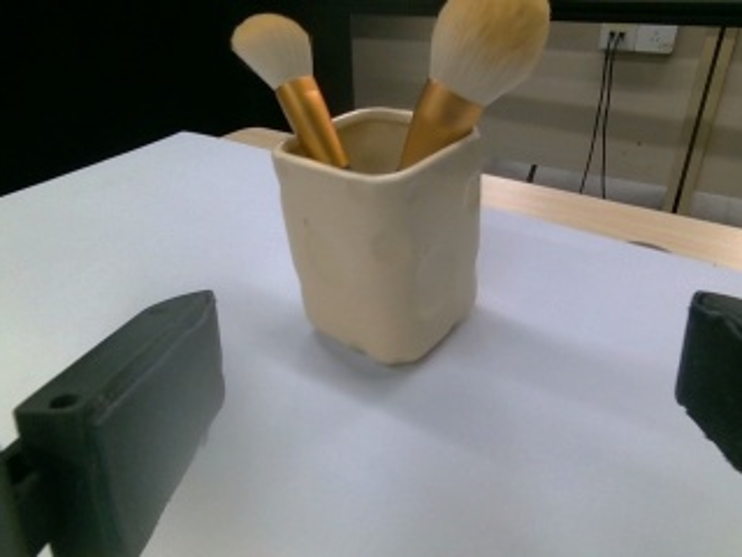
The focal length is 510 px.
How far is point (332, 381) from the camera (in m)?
0.26
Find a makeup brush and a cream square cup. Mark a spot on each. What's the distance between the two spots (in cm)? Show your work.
Makeup brush: pixel (490, 31), depth ~ 20.3 cm
Cream square cup: pixel (383, 226), depth ~ 21.1 cm
Offset across the image ~ 9.0 cm
Depth offset = 21.1 - 20.3 = 0.8 cm
Distance = sqrt(offset across the image**2 + depth offset**2) = sqrt(9.0**2 + 0.8**2) = 9.0 cm
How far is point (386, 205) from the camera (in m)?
0.21
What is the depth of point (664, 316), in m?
0.28
